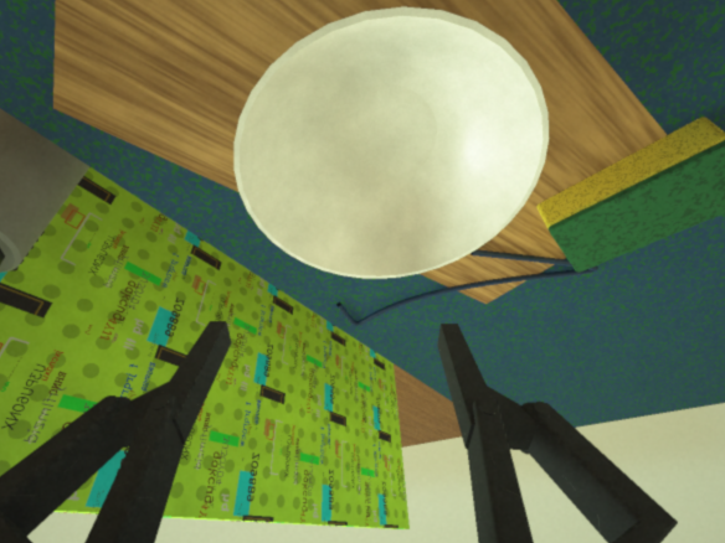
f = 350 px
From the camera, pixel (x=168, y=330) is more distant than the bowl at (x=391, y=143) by 354 millimetres.
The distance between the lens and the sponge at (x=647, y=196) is 257 millimetres.
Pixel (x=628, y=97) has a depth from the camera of 235 millimetres.
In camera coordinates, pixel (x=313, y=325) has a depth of 959 millimetres.
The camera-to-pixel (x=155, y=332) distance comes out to 581 millimetres.
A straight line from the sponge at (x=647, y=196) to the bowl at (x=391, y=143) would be 184 millimetres long.
